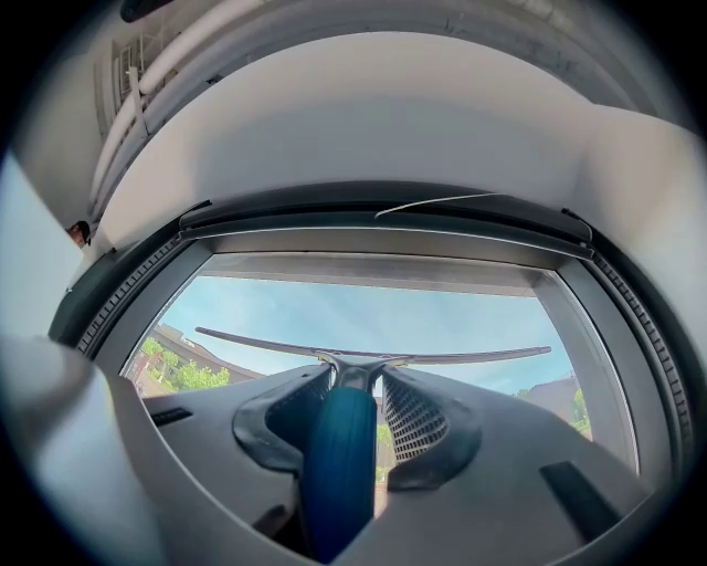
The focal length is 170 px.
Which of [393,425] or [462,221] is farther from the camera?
[462,221]

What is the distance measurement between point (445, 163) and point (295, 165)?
0.269 metres

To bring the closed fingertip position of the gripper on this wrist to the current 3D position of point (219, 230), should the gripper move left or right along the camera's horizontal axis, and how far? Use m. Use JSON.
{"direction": "left", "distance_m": 0.214}

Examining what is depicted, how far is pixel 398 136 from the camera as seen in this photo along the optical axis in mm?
215

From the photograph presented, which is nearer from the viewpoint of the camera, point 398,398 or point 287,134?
point 398,398

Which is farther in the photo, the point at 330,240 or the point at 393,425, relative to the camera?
the point at 330,240

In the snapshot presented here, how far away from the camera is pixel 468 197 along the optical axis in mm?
175

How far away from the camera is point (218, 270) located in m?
0.295

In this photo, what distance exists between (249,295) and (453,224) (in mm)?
373

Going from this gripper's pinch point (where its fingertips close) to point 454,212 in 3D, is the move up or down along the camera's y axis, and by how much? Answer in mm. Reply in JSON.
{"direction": "up", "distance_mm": 138}

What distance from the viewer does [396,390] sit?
0.272ft

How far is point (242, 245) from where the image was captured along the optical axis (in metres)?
0.296

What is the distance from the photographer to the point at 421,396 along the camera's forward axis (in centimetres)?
6.6

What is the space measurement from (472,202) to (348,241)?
0.187 meters

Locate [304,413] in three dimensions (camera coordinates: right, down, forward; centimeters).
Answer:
(-2.8, 7.1, 7.4)

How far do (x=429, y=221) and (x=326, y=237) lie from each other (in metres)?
0.157

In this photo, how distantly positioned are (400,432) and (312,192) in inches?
10.55

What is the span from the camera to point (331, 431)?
69 mm

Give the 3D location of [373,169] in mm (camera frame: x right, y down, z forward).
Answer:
(30, -197, 259)

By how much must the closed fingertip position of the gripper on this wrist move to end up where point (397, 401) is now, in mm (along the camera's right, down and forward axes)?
(30, 15, -25)

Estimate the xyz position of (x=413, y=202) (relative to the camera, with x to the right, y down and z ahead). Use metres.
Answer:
(0.069, -0.096, 0.186)

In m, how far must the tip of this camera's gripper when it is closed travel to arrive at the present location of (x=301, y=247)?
0.233

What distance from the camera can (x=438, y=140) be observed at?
208 mm

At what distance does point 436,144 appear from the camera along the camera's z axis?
21.2 cm

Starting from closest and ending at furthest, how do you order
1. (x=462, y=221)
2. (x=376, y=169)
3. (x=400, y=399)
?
(x=400, y=399)
(x=462, y=221)
(x=376, y=169)

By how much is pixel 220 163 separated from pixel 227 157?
2.6cm

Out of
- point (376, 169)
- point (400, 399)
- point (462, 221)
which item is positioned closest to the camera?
point (400, 399)
